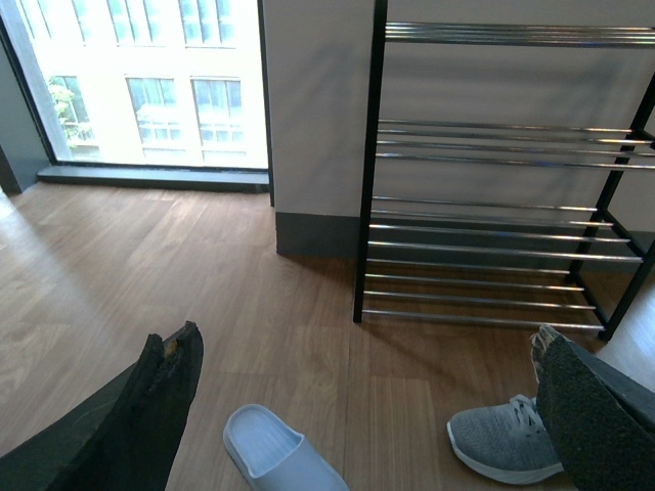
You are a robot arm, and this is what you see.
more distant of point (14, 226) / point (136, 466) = Point (14, 226)
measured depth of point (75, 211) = 4.2 feet
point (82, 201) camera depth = 4.4 feet
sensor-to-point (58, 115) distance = 5.1 feet
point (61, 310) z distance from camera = 2.8 feet
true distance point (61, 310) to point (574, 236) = 3.7 feet
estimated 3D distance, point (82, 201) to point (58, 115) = 1.5 feet
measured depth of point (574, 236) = 3.0 feet
